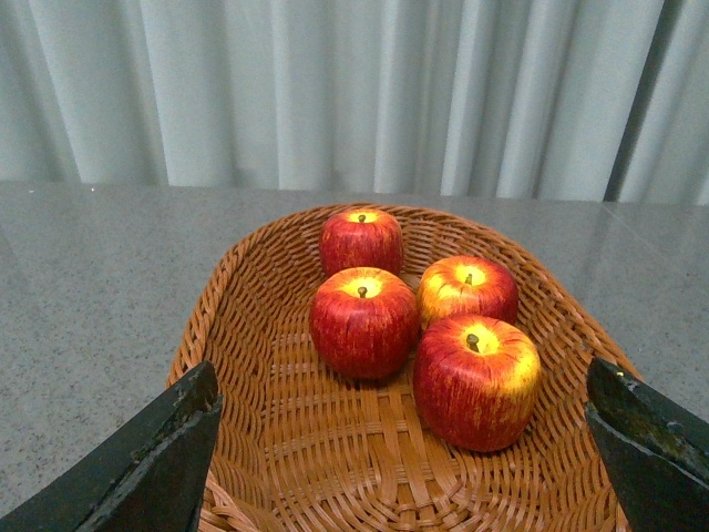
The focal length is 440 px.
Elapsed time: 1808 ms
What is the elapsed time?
The elapsed time is 1808 ms.
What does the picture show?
Four red and yellow apples sit in a brown wicker basket on a grey speckled surface, with dark gripper fingers at the edges.
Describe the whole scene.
A brown woven basket holding four red apples with yellow tops rests on a speckled grey surface. Behind it hangs a pale, pleated curtain. Two dark gripper fingers reach in from the lower left and right.
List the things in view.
Four apples, a wicker basket, a grey speckled surface, a pale curtain and two dark gripper fingers.
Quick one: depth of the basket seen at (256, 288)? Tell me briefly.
About 34.2 centimetres.
